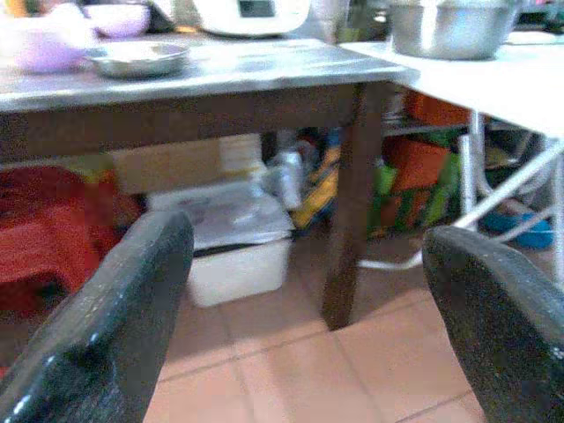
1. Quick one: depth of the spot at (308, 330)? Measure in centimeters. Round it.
About 103cm from the camera.
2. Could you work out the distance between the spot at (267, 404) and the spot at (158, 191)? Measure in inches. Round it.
I get 26in.
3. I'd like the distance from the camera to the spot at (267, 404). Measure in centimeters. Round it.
I'd estimate 86cm.
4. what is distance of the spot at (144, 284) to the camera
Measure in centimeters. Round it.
The spot at (144, 284) sits about 7cm away.
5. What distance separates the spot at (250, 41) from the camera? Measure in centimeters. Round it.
86cm from the camera.
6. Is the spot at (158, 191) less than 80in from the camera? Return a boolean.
True
